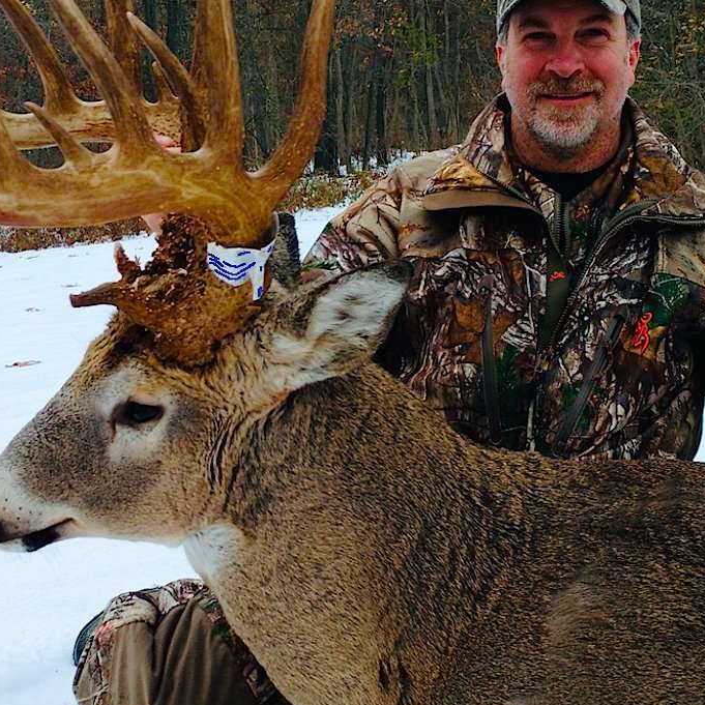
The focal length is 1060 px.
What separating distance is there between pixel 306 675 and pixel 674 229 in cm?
194

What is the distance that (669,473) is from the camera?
109 inches

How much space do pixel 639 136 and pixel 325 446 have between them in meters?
1.82

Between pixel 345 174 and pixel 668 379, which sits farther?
pixel 345 174

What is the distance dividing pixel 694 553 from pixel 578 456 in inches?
41.2

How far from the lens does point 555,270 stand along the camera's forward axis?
3690 millimetres

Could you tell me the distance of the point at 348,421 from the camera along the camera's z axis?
9.00ft

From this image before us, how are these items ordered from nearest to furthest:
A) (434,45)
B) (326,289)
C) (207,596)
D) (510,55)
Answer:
(326,289) < (207,596) < (510,55) < (434,45)

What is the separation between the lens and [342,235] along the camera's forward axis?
13.3 feet

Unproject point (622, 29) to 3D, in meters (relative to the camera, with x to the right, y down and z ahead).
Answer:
(1.00, -1.20, 3.91)

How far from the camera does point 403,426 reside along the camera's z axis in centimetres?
277

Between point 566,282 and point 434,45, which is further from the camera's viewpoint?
point 434,45

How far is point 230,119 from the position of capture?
2.63 m

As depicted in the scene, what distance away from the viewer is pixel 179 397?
2750 mm

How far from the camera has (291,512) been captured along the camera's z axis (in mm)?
2705

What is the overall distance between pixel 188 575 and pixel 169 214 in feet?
7.05

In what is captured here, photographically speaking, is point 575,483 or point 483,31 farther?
point 483,31

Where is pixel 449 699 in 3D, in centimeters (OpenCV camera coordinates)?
(23, 83, 252)

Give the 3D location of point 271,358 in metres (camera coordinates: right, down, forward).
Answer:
(-0.21, 0.02, 2.72)

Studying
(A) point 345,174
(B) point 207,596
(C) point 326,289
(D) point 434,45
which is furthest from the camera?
(D) point 434,45

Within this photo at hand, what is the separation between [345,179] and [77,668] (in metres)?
20.6

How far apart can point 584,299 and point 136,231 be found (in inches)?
603

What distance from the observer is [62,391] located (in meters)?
2.85
